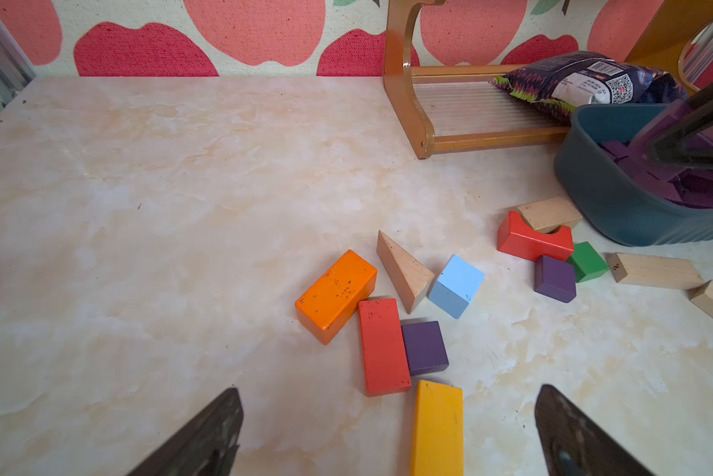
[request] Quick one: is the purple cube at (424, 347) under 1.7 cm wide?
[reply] Nope
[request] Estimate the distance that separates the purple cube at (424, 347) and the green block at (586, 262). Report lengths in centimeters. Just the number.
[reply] 17
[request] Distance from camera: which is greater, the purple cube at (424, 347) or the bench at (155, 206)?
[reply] bench
